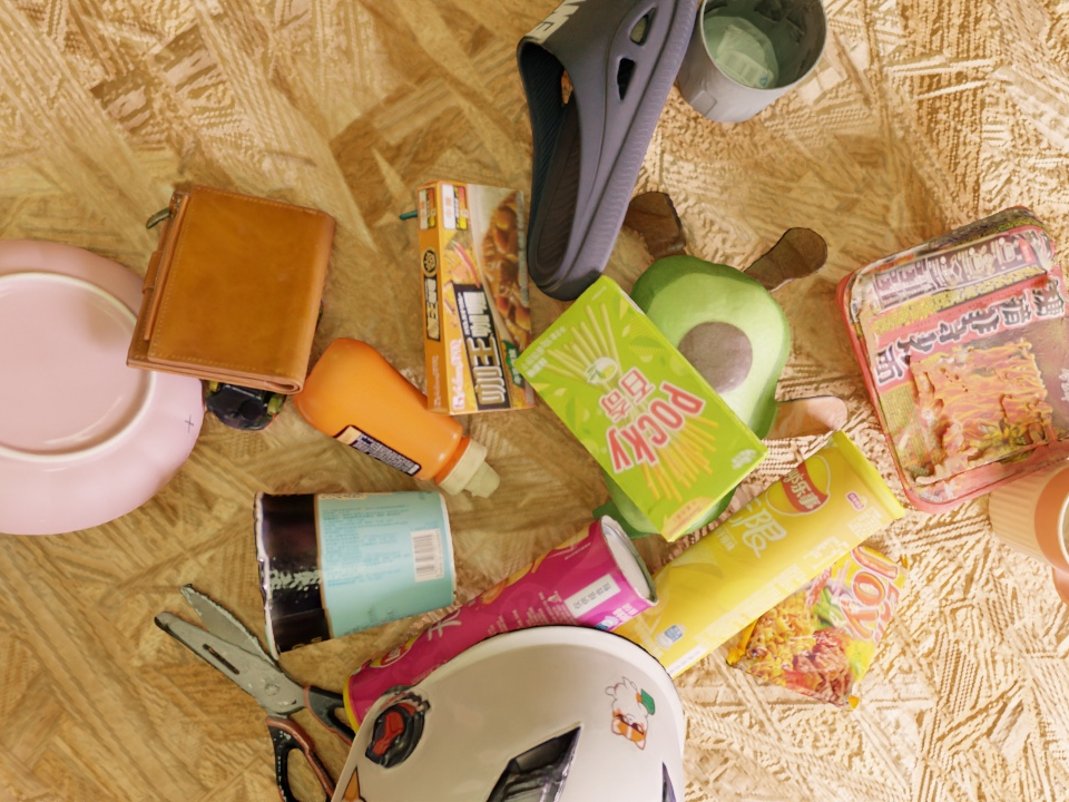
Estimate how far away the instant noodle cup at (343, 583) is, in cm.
68.1
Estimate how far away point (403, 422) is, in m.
0.67
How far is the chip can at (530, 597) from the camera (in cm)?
68.7
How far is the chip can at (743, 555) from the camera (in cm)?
70.7
